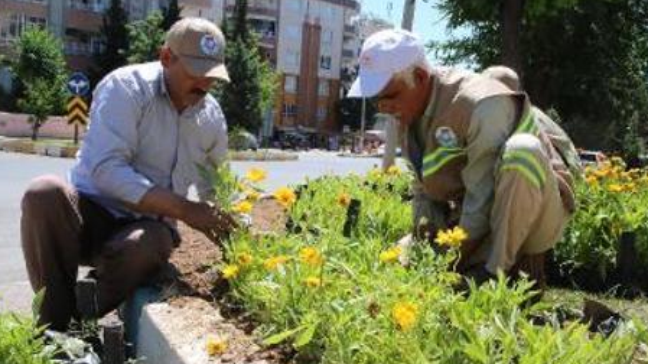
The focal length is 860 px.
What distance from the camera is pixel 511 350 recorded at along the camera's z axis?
210 cm

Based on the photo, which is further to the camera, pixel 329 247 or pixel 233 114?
pixel 233 114

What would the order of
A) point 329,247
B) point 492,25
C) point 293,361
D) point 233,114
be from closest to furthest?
point 293,361 → point 329,247 → point 492,25 → point 233,114

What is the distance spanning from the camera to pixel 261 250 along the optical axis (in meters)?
3.28

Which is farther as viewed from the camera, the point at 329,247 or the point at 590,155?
the point at 590,155

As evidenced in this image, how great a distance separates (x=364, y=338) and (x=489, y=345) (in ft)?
1.32

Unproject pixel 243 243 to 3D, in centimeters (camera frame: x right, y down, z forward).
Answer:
(-31, 24, 332)

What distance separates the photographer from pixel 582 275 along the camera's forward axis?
544cm

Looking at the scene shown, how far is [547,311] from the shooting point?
296 centimetres

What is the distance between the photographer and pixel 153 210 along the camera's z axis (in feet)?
11.7

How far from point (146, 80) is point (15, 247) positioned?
4.14 meters

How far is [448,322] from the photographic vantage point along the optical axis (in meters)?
2.37

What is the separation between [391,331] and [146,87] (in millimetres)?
1980

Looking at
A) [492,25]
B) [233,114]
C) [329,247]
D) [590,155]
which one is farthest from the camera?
[233,114]

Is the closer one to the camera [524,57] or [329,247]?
[329,247]

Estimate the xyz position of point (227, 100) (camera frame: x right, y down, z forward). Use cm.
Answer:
(-640, -540, 5790)

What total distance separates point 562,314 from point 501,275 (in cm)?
94

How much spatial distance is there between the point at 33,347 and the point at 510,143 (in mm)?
1938

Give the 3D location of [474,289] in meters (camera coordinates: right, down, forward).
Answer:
(0.43, 0.31, 2.46)

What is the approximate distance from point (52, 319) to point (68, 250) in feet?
0.94

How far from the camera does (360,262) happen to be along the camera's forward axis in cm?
307

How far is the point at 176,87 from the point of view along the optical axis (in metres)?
3.85

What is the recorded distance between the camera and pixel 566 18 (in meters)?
17.9
